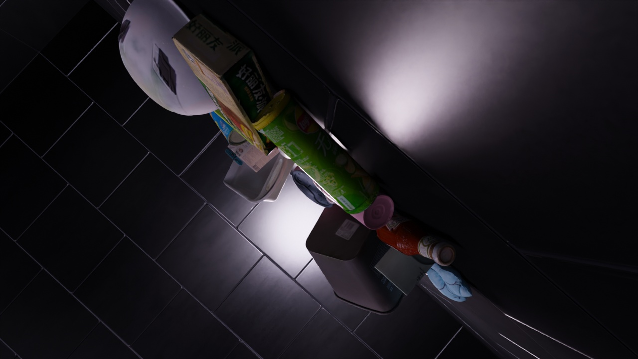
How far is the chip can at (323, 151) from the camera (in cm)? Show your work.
Edges: (267, 106), (368, 207)
Real size parallel to the image plane ≈ 21.9 cm
Apparent size = √((368 - 267)² + (207 - 106)²) = 143 px
Focal length ≈ 460 px
Distance = focal length · real size / apparent size = 460 · 21.9 / 143 = 70.4 cm
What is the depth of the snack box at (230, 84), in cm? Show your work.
Edges: (187, 23), (274, 147)
Real size parallel to the image plane ≈ 23.8 cm
Apparent size = √((274 - 187)² + (147 - 23)²) = 151 px
Distance = focal length · real size / apparent size = 460 · 23.8 / 151 = 72.5 cm
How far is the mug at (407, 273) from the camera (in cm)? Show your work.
Edges: (386, 252), (420, 280)
Real size parallel to the image plane ≈ 8.6 cm
Apparent size = √((420 - 386)² + (280 - 252)²) = 44 px
Distance = focal length · real size / apparent size = 460 · 8.6 / 44 = 89.9 cm
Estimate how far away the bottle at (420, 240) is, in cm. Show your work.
Edges: (384, 225), (452, 262)
Real size parallel to the image plane ≈ 13.1 cm
Apparent size = √((452 - 384)² + (262 - 225)²) = 77 px
Distance = focal length · real size / apparent size = 460 · 13.1 / 77 = 78.3 cm
